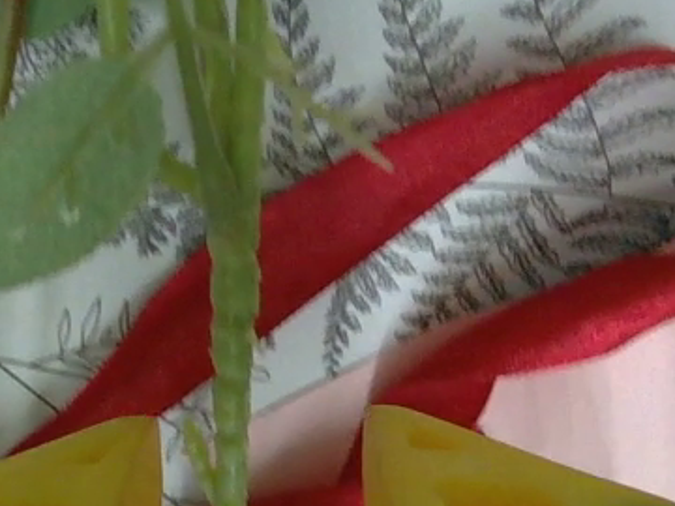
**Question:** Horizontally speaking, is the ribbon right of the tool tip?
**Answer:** Yes

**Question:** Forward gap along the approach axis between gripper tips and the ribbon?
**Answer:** About 3.4 cm

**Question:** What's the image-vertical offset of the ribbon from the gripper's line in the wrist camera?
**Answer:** Up 1.2 cm

